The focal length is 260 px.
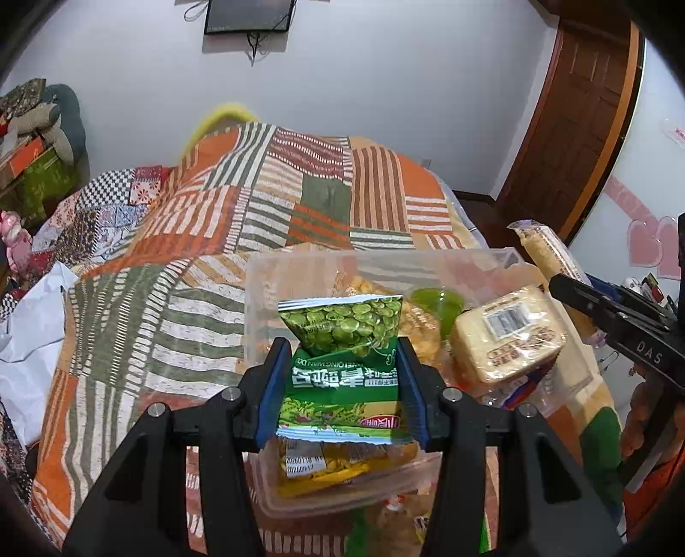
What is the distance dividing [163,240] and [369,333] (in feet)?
1.150

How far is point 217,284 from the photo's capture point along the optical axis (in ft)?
0.740

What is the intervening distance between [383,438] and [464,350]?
8.4 cm

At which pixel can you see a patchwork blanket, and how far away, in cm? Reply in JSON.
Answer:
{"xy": [192, 239], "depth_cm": 33.0}

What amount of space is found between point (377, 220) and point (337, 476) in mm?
463

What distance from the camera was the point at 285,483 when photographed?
4.33 inches

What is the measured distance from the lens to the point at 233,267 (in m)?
0.255

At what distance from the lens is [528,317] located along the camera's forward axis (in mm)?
143

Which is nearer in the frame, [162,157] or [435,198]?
[435,198]

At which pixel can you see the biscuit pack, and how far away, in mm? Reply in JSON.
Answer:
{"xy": [549, 253], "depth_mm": 148}

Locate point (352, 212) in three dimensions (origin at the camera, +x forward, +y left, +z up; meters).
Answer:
(0.510, -0.018, 0.128)

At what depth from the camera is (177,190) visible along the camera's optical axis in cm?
44.4

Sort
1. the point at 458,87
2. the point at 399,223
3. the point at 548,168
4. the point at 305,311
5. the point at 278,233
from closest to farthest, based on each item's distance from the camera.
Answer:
the point at 305,311, the point at 278,233, the point at 399,223, the point at 458,87, the point at 548,168

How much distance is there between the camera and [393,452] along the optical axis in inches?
5.16

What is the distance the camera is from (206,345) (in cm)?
18.7

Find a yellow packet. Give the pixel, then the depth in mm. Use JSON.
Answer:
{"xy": [342, 464], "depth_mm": 119}

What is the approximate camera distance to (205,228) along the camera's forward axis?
0.347 metres

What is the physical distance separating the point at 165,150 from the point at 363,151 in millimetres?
1126

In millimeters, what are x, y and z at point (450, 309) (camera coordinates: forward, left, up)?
(200, -86, -26)

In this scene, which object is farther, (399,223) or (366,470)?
(399,223)

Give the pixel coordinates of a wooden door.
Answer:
(577, 107)

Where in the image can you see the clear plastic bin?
[299, 266]

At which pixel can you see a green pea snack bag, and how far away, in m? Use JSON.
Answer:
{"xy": [342, 360], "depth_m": 0.108}
